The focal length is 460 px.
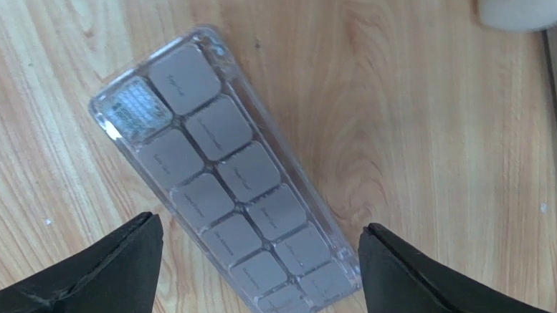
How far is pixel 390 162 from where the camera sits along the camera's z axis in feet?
0.640

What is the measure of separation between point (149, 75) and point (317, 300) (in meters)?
0.120

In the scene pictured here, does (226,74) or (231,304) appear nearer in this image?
(226,74)

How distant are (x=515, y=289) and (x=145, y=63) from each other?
0.677 ft

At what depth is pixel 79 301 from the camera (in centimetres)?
8.2

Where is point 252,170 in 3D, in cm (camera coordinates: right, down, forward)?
(-1.0, 0.6, 17.5)

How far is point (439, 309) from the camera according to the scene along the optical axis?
8.0 centimetres

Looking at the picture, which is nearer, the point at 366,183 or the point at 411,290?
the point at 411,290

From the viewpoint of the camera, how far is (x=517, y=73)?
0.613 ft

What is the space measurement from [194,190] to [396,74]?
8.9 centimetres

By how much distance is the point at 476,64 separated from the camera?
0.601ft

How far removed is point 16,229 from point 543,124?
223 mm

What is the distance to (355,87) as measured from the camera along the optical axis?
0.180 meters

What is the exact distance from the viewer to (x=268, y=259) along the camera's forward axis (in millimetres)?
191

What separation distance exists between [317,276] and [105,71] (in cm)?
11.9

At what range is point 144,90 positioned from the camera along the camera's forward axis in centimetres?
15.7

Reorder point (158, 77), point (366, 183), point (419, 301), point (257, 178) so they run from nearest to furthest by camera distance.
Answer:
point (419, 301), point (158, 77), point (257, 178), point (366, 183)

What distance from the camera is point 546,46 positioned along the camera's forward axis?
0.604 feet

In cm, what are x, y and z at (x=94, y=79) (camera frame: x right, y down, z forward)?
(-6.6, -2.8, 16.5)

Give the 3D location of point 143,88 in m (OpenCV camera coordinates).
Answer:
(-0.046, -0.023, 0.156)

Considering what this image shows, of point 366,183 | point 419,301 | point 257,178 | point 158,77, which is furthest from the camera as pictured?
point 366,183

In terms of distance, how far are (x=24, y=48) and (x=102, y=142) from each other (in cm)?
4.2

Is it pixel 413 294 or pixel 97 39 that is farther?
pixel 97 39
